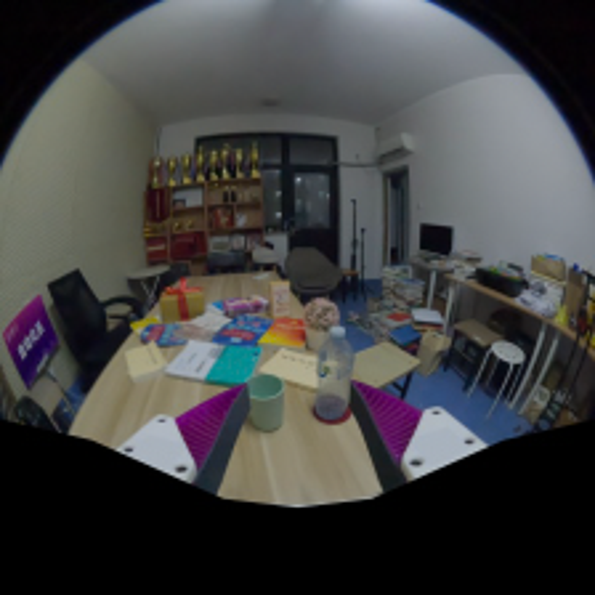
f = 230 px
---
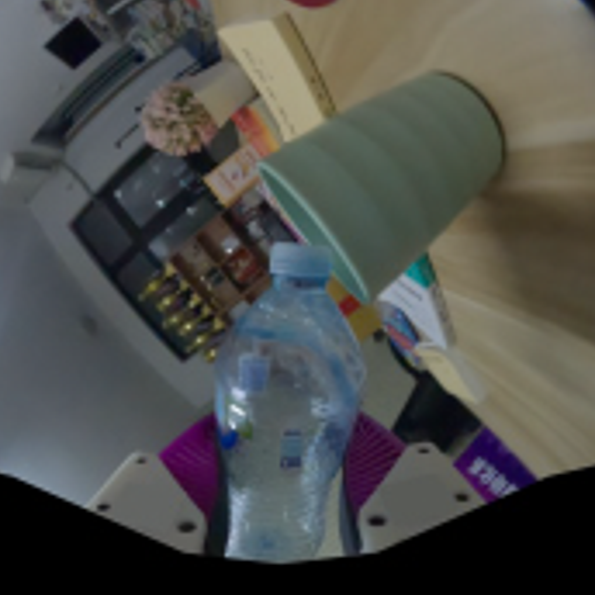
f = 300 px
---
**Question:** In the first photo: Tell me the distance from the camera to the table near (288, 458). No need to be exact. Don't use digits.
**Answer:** Thirty-six centimetres.

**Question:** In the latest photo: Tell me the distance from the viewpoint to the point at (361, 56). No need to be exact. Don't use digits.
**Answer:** Fifteen centimetres.

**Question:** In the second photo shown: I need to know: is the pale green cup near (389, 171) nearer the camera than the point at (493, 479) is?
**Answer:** Yes.

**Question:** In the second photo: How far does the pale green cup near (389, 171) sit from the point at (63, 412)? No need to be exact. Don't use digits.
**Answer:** Two hundred seventy-eight centimetres.

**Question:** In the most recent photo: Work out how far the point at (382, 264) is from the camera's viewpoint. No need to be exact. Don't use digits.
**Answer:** Eleven centimetres.

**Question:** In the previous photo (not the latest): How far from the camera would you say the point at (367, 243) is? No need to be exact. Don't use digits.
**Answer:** Three hundred ninety-two centimetres.

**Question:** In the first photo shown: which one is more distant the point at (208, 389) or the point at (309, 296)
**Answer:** The point at (309, 296).

